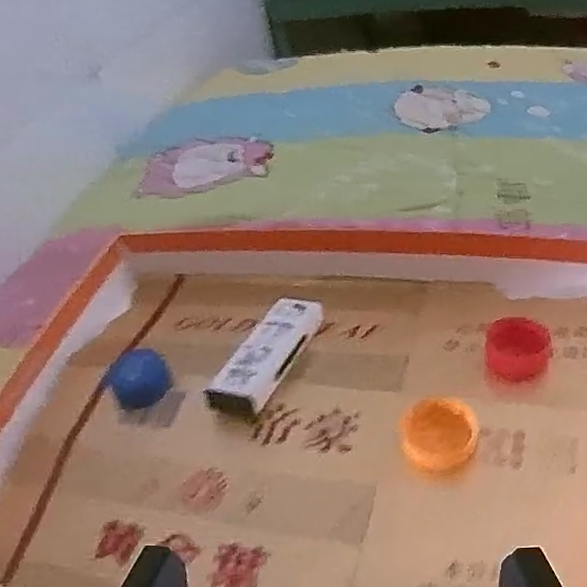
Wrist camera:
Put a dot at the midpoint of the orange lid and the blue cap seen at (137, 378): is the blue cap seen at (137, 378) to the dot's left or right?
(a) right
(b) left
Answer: (b) left
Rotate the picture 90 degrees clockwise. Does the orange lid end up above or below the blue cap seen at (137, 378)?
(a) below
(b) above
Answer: (a) below
